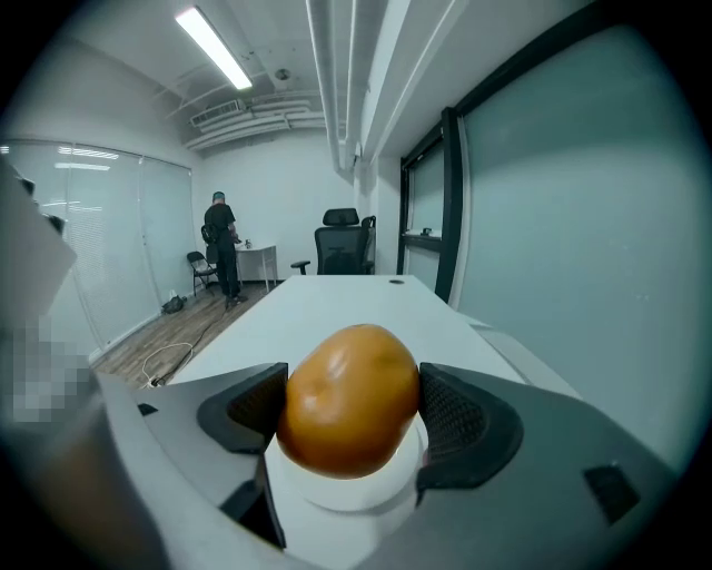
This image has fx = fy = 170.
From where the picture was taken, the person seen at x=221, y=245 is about 190.3cm away.
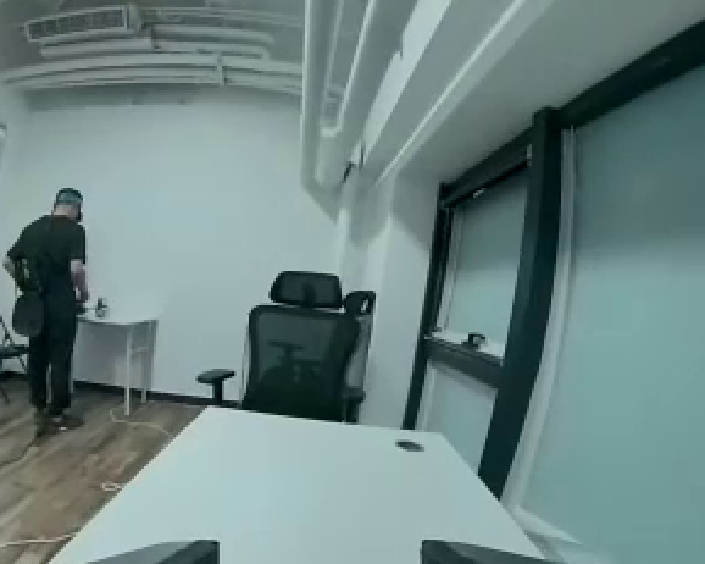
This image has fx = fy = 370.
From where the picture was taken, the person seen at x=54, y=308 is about 197.0cm away.
